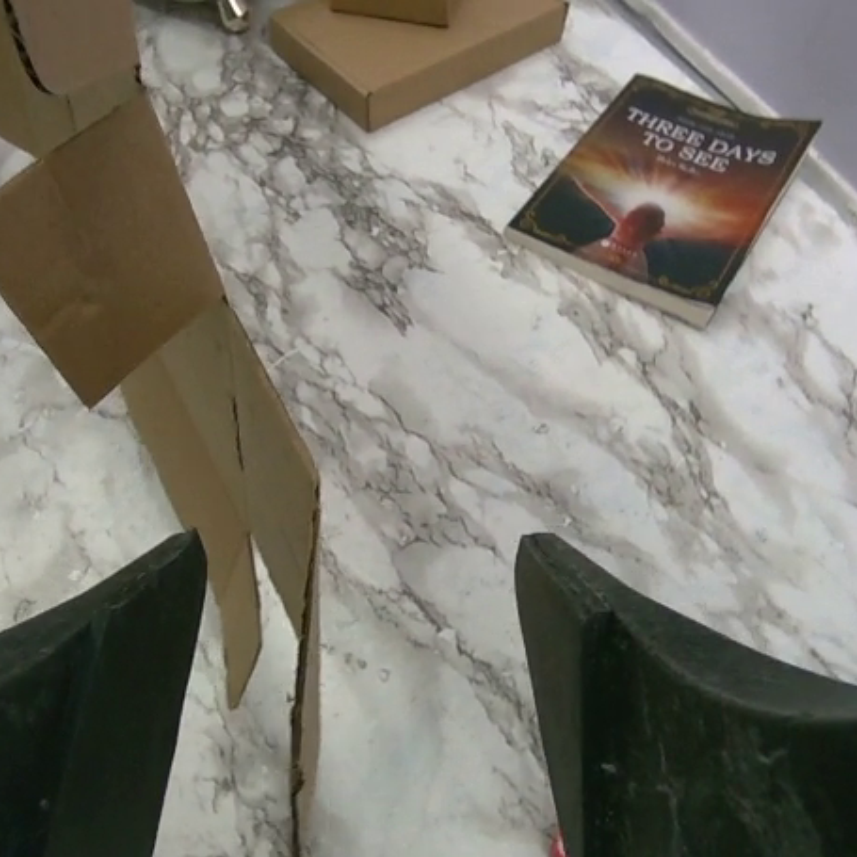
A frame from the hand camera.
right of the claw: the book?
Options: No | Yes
Yes
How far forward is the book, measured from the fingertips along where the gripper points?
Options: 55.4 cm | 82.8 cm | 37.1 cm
37.1 cm
